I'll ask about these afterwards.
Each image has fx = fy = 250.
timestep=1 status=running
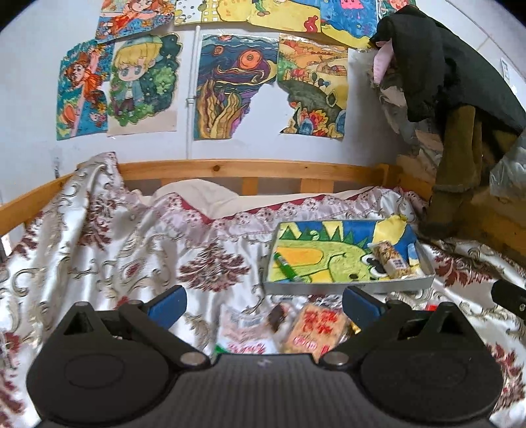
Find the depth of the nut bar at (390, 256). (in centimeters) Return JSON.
{"value_cm": 47.6}
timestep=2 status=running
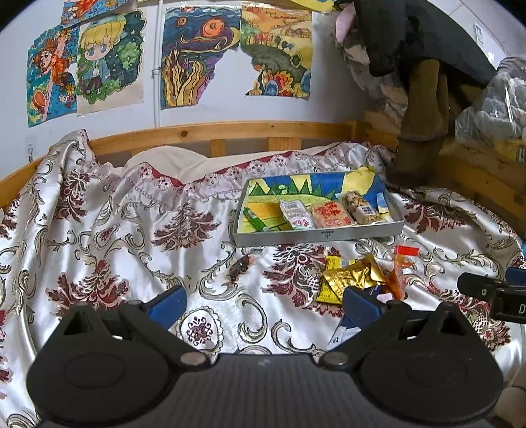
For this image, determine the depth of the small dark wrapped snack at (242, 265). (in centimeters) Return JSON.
{"value_cm": 41.8}
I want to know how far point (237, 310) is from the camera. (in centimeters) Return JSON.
{"value_cm": 32.3}
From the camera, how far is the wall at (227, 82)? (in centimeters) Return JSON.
{"value_cm": 70.1}
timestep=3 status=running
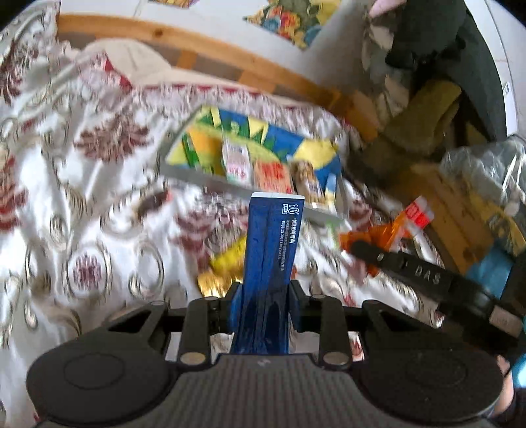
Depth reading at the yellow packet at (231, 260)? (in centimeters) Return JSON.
{"value_cm": 32.1}
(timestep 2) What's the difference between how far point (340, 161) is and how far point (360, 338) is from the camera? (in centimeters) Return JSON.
{"value_cm": 65.8}
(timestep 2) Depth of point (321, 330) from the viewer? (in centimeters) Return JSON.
{"value_cm": 30.9}
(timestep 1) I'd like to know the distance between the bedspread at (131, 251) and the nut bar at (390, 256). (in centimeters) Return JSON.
{"value_cm": 56.0}
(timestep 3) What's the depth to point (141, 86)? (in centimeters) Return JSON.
{"value_cm": 47.0}
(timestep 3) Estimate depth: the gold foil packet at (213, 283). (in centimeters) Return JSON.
{"value_cm": 29.1}
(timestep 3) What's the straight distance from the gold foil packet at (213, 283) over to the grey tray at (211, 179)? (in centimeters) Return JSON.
{"value_cm": 18.1}
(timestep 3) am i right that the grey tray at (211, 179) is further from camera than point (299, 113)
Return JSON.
{"value": false}
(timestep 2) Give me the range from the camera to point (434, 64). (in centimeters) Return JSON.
{"value_cm": 37.4}
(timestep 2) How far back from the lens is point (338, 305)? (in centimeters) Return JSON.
{"value_cm": 34.9}
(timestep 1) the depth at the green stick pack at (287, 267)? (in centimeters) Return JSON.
{"value_cm": 52.5}
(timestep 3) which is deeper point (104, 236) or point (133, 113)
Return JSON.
{"value": "point (133, 113)"}
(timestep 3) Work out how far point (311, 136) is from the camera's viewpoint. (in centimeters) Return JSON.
{"value_cm": 60.7}
